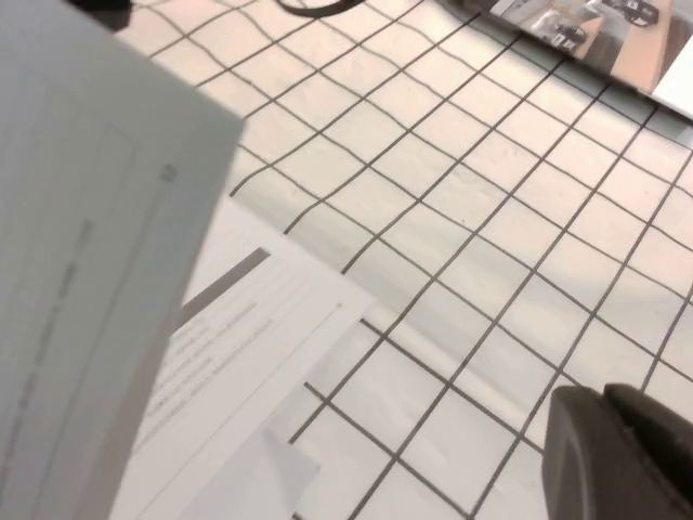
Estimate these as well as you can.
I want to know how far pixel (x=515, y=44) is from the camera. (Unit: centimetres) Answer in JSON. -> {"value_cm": 56.7}
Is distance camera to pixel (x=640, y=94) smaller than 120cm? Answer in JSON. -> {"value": true}
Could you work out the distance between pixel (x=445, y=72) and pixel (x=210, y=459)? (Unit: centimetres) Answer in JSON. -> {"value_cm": 36.8}
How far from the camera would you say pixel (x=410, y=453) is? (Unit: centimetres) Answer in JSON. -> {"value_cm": 31.3}
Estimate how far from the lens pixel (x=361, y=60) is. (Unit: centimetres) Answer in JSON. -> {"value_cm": 51.5}
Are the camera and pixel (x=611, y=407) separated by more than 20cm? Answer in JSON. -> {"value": false}
